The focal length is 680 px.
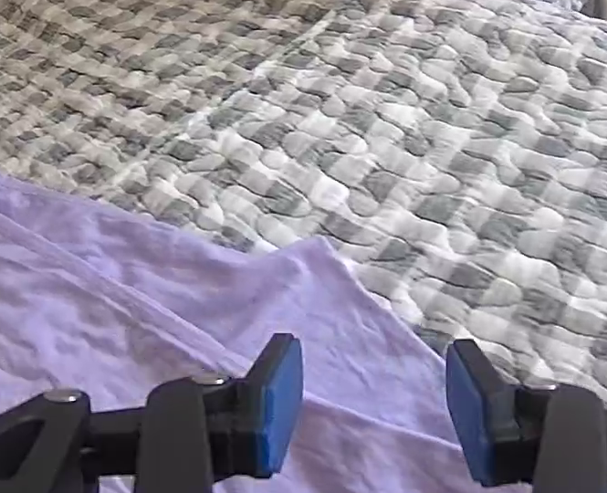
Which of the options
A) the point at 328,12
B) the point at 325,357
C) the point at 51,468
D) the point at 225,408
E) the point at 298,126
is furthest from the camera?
the point at 328,12

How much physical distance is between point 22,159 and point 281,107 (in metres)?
0.153

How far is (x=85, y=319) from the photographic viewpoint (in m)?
0.251

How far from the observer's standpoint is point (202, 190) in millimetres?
307

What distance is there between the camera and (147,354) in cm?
23.8

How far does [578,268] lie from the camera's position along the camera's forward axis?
25.6cm

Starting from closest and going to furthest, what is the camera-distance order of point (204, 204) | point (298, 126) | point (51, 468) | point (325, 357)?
point (51, 468) → point (325, 357) → point (204, 204) → point (298, 126)

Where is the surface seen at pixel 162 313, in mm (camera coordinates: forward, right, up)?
(248, -52, -25)

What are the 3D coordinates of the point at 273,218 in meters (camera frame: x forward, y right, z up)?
(0.294, -0.013, 0.012)

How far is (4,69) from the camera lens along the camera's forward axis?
44.7cm

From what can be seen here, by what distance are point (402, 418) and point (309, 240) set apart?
0.081 m

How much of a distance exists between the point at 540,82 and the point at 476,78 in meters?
0.036

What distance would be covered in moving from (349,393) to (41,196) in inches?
7.25

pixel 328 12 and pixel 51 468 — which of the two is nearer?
pixel 51 468

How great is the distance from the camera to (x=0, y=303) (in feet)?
0.851

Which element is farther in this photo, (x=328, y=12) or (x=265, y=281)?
(x=328, y=12)

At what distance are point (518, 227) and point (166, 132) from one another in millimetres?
191

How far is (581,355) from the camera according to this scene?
22.7cm

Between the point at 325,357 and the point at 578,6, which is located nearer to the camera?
the point at 325,357

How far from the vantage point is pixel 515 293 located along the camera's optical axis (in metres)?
0.253

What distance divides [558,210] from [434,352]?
96 millimetres

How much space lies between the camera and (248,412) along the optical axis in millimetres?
95

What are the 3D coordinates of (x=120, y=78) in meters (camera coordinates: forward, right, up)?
(0.406, -0.116, 0.103)
